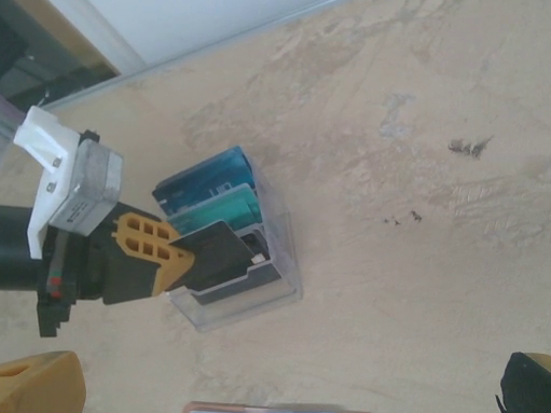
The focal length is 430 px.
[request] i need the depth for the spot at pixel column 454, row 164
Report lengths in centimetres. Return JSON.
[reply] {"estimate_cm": 35.1}
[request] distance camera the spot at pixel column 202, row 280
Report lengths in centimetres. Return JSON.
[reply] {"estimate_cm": 35.4}
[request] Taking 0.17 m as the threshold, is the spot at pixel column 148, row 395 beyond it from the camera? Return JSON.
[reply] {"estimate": true}
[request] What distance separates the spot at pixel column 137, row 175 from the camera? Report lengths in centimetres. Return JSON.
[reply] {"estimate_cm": 56.3}
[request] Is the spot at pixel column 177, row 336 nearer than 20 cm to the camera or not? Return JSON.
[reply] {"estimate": false}
